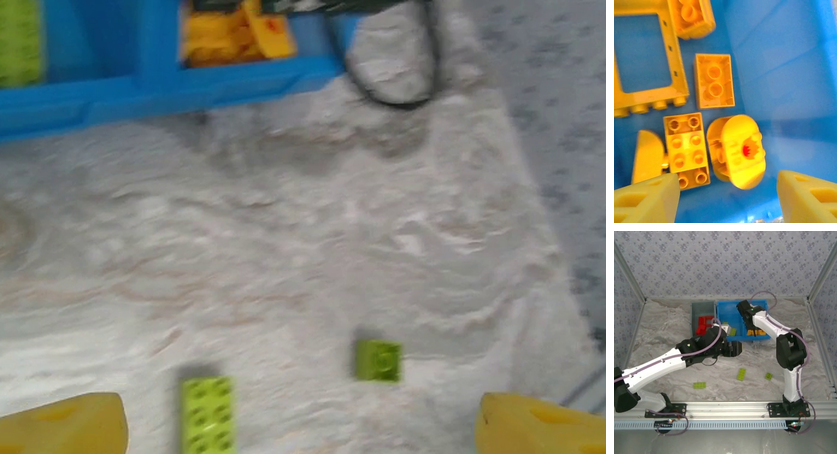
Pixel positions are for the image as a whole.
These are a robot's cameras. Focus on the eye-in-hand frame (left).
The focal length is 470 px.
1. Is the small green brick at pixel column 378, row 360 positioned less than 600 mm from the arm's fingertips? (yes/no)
Yes
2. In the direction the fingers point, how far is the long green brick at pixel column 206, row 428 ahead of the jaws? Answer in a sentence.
Along the gripper's pointing direction, the long green brick at pixel column 206, row 428 lies ahead of the fingertips by 144 mm.
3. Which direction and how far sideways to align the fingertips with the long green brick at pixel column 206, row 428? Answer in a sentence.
Compared with the fingertips, the long green brick at pixel column 206, row 428 sits off to the side by 57 mm to the left.
